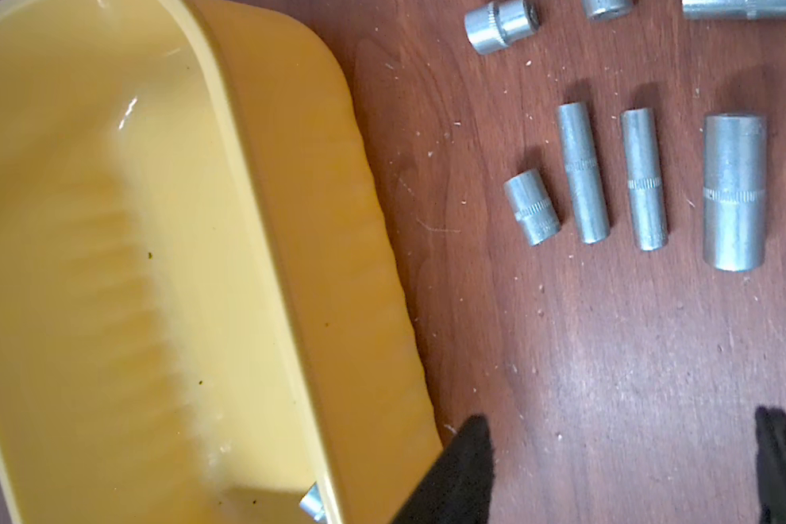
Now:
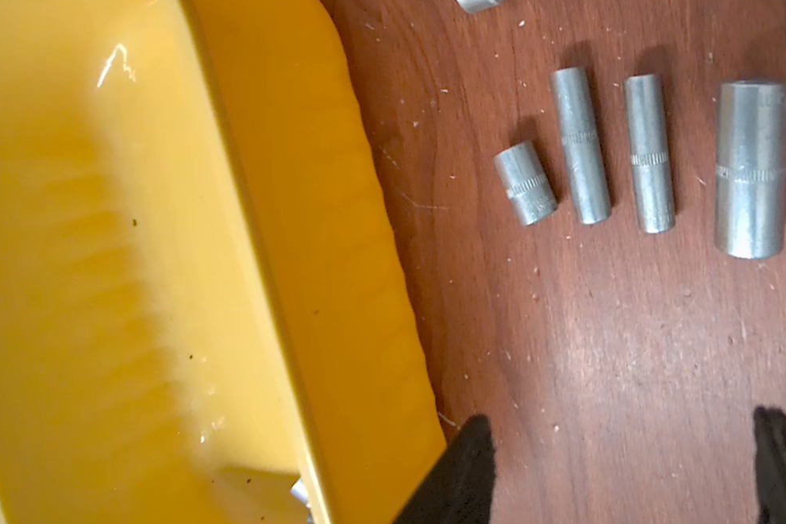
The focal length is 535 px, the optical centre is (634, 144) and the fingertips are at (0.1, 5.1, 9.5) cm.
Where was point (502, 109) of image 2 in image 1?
[510, 139]
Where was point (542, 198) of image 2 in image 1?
[547, 220]
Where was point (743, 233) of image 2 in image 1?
[728, 248]
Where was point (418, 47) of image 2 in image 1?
[434, 84]
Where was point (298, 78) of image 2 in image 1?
[312, 117]
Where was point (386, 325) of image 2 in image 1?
[389, 340]
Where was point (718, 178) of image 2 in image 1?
[705, 199]
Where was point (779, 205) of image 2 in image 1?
[759, 223]
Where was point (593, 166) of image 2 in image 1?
[593, 190]
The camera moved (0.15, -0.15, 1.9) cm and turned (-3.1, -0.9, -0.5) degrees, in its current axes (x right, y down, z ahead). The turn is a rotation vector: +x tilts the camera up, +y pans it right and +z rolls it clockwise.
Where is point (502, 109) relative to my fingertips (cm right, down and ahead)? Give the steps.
Match in image 1: (510, 139)
Lens distortion: small
Without the rotation = (510, 139) rotated by (3.1, 0.9, 0.5) degrees = (519, 109)
Disparity in x = 519 - 502 = 17 px
Pixels from centre = 519 - 634 = -115 px
Depth = (focal length · move right - pixels from centre · move ahead) / disparity = (535 · 0.15 - (-115) · 1.9) / 17 = (80.25 - (-218.5)) / 17 = 298.75 / 17 = 17.6 cm
Right of the camera = (x - centre x) · depth / focal length = (502 - 634) · 17.6 / 535 = -4.3 cm
Down from the camera = (y - centre y) · depth / focal length = (109 - 144) · 17.6 / 535 = -1.2 cm
Offset = (right, down, depth) - fingertips = (-4.3, -1.2, 17.6) - (0.1, 5.1, 9.5) = (-4.4, -6.3, 8.1) cm
Would the fingertips close on that exact spot? no
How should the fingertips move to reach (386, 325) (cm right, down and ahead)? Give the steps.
Match in image 1: (389, 340)
Lens distortion: small
Without the rotation = (389, 340) rotated by (3.1, 0.9, 0.5) degrees = (402, 305)
Disparity in y = 305 - 325 = -20 px
Pixels from centre = 305 - 144 = 161 px
Depth = (focal length · move down - pixels from centre · move ahead) / disparity = (535 · (-0.15) - 161 · 1.9) / (-20) = (-80.25 - 305.9) / (-20) = -386.15 / (-20) = 19.3 cm
Right of the camera ≈ -8.9 cm
Down from the camera ≈ 6.1 cm
Offset = (right, down, depth) - fingertips = (-8.9, 6.1, 19.3) - (0.1, 5.1, 9.5) = (-9.0, 1.0, 9.8) cm
Would the fingertips close on that exact spot? no
